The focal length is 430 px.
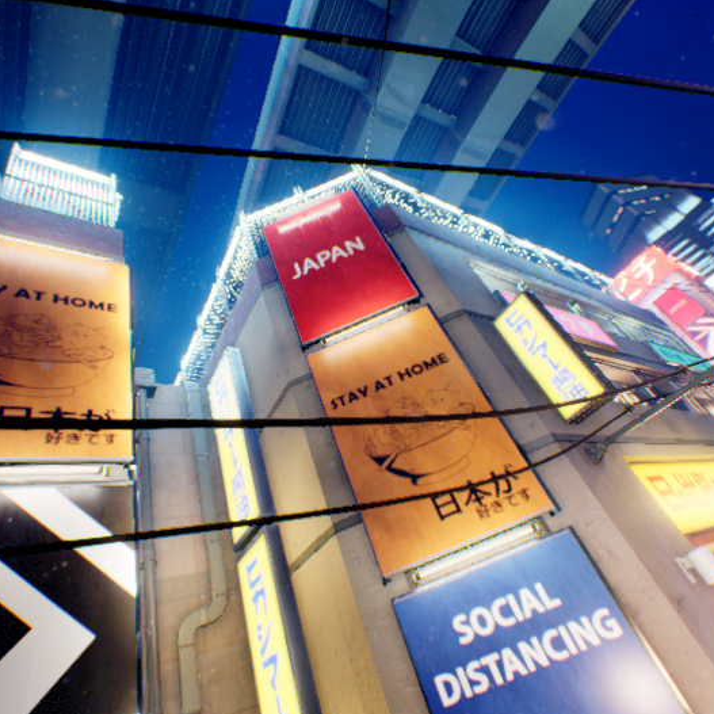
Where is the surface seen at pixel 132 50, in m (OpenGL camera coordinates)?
(-9.08, 12.32, -17.41)

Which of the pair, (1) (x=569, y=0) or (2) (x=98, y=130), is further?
(1) (x=569, y=0)

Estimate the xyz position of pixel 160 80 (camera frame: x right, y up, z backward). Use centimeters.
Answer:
(-838, 1174, -1841)

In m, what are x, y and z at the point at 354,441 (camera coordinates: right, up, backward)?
(-0.06, -1.46, -7.44)

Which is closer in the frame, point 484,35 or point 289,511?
point 289,511

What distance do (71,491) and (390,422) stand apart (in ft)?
15.8

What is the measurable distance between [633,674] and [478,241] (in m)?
10.9

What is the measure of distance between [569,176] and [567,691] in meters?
5.58

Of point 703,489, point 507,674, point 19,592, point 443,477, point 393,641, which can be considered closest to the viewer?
point 19,592

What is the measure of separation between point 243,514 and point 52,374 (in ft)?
15.5

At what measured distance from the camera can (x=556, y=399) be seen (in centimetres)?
777

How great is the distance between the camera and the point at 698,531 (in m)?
7.61

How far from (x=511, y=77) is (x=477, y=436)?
20437 millimetres

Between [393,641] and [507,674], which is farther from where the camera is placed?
[393,641]

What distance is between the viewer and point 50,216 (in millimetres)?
8512

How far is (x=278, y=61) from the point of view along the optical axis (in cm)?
2013

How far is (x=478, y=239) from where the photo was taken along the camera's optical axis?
46.7 feet

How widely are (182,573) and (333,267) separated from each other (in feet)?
23.7

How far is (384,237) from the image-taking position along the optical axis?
10241 mm

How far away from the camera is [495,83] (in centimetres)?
2086

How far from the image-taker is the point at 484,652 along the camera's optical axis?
5410 mm

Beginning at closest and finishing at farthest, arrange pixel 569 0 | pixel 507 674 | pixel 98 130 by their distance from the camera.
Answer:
1. pixel 507 674
2. pixel 98 130
3. pixel 569 0

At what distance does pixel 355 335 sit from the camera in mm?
8750
